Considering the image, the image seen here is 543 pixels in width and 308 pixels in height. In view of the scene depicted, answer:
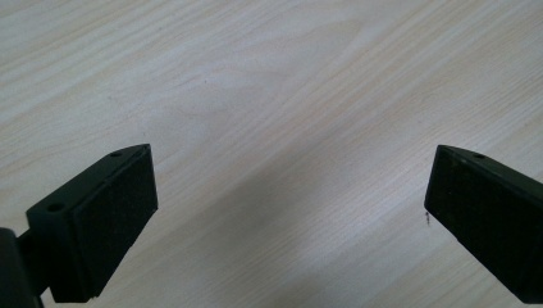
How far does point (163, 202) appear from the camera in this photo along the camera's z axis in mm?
146

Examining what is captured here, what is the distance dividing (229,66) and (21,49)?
0.112 metres

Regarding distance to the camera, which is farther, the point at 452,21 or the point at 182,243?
the point at 452,21

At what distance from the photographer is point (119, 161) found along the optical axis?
79 millimetres

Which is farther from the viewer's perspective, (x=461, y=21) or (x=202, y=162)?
(x=461, y=21)

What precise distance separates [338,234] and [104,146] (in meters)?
0.134

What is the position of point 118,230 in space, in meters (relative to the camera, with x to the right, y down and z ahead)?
(-0.041, 0.020, 0.073)

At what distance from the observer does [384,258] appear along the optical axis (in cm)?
15.2

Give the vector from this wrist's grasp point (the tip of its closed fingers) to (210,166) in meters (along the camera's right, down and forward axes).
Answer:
(-0.043, 0.004, 0.038)

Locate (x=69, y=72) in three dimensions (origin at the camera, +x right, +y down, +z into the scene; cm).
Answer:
(-11.0, -4.4, 14.9)

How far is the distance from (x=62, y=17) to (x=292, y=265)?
185mm

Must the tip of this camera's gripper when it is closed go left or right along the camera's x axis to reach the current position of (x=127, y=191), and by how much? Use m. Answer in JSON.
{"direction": "left", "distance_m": 0.050}

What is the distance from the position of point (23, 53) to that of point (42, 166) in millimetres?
62

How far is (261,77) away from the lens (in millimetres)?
157

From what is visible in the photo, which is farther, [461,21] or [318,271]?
[461,21]

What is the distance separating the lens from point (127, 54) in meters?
0.153

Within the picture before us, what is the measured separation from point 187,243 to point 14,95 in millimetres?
120

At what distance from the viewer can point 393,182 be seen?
6.17 inches

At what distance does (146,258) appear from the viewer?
0.143m

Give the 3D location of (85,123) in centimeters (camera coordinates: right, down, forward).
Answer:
(-10.0, -1.6, 14.7)

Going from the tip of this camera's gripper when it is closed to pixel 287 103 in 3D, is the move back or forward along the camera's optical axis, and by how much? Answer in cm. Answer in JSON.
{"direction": "forward", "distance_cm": 4.5}

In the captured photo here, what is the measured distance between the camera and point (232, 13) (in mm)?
160

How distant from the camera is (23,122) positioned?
0.145 meters

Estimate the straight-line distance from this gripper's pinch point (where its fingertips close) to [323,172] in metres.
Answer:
0.047

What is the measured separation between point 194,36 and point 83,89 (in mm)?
66
